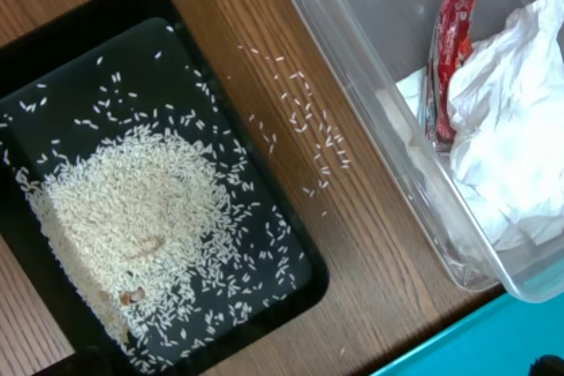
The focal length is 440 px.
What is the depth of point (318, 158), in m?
0.36
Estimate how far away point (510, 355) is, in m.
0.38
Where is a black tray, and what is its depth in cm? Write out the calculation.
Location: (119, 27)
Edges: (34, 33), (227, 356)
Apparent size = sqrt((227 - 34)^2 + (356 - 33)^2) = 376 px
Actual size ≈ 27.6 cm
Distance = focal length * actual size / apparent size = 440 * 27.6 / 376 = 32.3 cm
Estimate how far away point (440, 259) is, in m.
0.37
